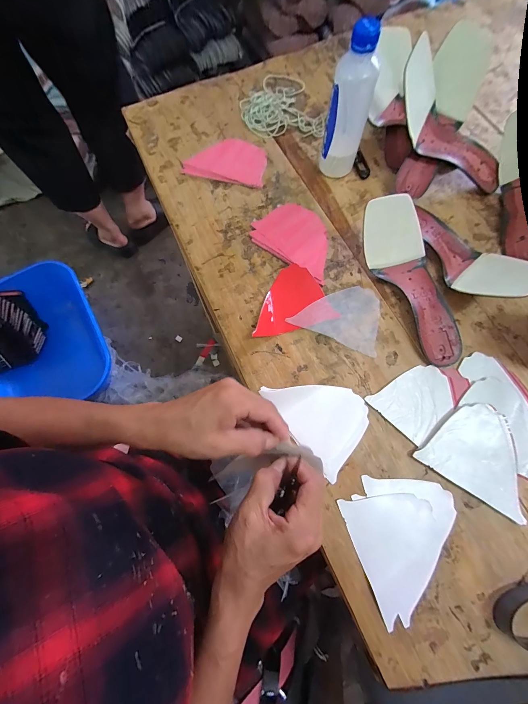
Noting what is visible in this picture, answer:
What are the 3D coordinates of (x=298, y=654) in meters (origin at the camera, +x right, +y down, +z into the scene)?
(0.060, 0.525, 0.469)

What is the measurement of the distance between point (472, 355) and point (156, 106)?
710 mm

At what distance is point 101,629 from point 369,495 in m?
0.291

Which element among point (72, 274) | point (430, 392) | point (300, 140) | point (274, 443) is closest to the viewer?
point (274, 443)

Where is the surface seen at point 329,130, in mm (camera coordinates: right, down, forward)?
(100, -342, 458)

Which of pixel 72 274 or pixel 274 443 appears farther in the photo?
pixel 72 274

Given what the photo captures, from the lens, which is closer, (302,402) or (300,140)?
(302,402)

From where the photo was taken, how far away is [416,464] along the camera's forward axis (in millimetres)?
354

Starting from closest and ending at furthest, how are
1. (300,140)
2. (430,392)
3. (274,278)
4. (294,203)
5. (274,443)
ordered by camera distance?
1. (274,443)
2. (430,392)
3. (274,278)
4. (294,203)
5. (300,140)

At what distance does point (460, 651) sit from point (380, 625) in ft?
0.282

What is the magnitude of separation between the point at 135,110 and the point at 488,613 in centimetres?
92.8

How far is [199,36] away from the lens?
4.651 feet

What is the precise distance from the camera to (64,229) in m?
1.264

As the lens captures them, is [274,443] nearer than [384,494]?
Yes

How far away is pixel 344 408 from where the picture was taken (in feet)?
1.226

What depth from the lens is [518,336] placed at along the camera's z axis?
0.418m

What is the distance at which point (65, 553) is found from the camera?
0.501 ft

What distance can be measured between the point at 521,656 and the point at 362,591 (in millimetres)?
172

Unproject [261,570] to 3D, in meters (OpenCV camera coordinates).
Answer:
(-0.002, 0.172, 0.214)

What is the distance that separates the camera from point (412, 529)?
0.327 m

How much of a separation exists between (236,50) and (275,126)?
1.265 metres

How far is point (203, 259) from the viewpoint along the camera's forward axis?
0.452 meters

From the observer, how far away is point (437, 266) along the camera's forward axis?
1.479 feet
